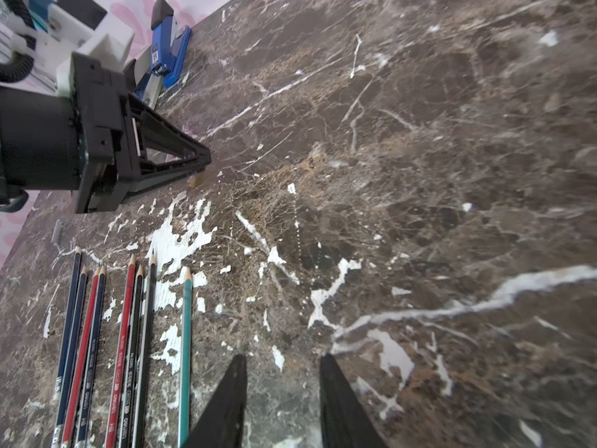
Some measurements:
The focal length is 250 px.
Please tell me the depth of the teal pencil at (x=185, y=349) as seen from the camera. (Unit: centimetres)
Somewhere near 19.1 centimetres.
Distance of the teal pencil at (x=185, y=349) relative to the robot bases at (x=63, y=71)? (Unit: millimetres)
I get 197 millimetres.
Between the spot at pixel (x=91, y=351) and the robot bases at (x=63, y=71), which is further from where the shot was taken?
My answer is the spot at pixel (x=91, y=351).
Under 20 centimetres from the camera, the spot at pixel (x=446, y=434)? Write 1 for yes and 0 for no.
1
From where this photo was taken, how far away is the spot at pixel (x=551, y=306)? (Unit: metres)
About 0.124 metres.
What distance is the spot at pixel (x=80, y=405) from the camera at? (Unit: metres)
Roughly 0.224 metres from the viewpoint.
